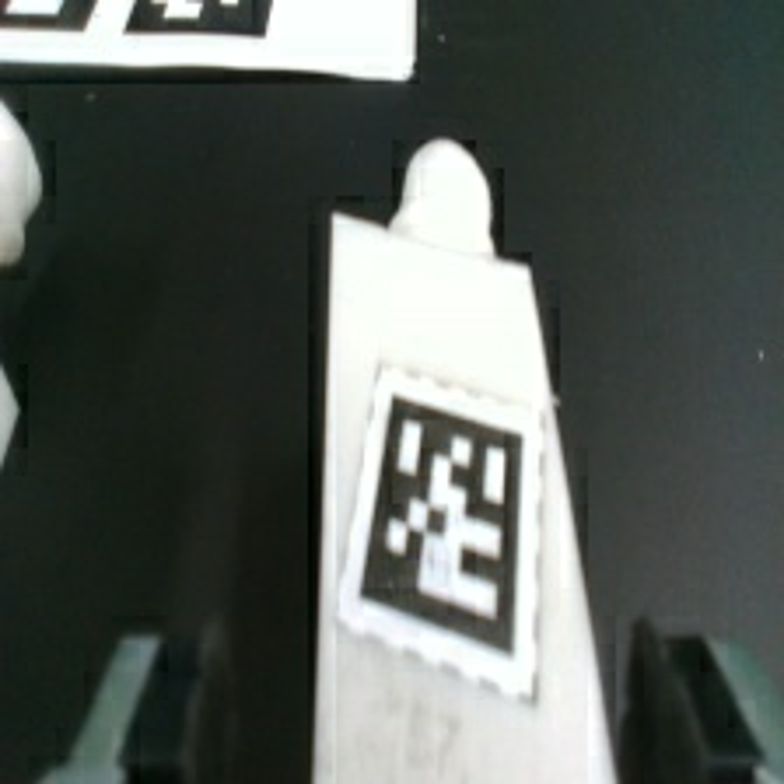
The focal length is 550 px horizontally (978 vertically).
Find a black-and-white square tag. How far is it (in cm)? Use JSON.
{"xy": [446, 533], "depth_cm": 7.5}
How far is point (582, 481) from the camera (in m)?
0.122
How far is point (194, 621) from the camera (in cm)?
10.8
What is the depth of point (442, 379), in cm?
8.5
